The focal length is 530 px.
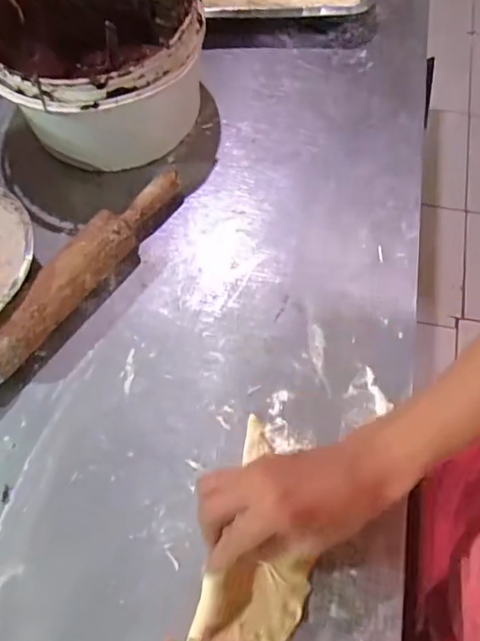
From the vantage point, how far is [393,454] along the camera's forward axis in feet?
1.268

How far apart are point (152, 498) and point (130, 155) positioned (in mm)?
398

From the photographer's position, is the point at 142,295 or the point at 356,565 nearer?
the point at 356,565

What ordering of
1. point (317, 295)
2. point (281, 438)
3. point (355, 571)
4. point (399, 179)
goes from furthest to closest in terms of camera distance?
point (399, 179)
point (317, 295)
point (281, 438)
point (355, 571)

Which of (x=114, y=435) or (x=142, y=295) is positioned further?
(x=142, y=295)

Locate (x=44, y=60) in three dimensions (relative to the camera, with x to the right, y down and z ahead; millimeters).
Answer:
(-241, -321, 645)

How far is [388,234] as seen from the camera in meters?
0.584

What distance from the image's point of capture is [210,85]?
2.228 ft

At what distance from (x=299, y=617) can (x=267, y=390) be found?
0.638 ft

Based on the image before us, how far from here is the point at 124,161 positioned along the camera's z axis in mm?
636

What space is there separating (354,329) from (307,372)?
2.64 inches

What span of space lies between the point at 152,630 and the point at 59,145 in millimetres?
509

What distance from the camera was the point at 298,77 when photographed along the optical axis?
69.0 centimetres

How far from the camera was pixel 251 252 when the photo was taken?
1.903 feet

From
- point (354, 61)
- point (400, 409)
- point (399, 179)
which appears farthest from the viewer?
point (354, 61)

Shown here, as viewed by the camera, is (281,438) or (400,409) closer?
(400,409)

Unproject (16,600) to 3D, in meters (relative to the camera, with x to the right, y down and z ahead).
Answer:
(-0.190, 0.238, 0.454)

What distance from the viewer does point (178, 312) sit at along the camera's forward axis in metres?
0.556

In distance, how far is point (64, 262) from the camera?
52.7 centimetres

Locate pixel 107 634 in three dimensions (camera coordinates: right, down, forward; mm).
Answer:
(-110, 259, 441)

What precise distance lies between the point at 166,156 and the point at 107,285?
0.629 feet

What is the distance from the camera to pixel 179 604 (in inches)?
17.57

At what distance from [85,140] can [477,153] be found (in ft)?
5.082
